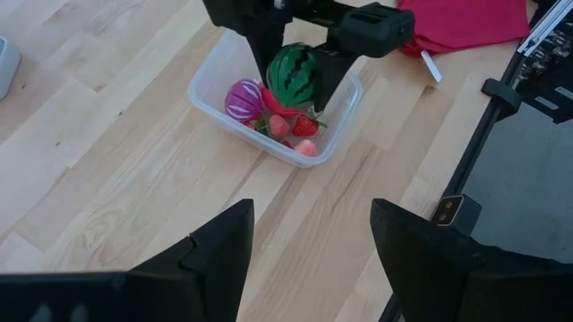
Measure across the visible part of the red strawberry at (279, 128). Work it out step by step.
Actual size: about 3.0 cm
Edges: (269, 119), (286, 135)
Apparent size = sqrt((286 - 269)^2 + (135 - 119)^2) = 23 px
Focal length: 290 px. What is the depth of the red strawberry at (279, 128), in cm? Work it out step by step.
Depth = focal length * actual size / apparent size = 290 * 3.0 / 23 = 37.8 cm
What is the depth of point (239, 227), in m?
0.083
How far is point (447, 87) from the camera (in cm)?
42.9
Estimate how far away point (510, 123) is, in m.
1.243
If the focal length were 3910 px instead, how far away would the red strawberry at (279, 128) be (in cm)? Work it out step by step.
Depth = focal length * actual size / apparent size = 3910 * 3.0 / 23 = 510.0 cm
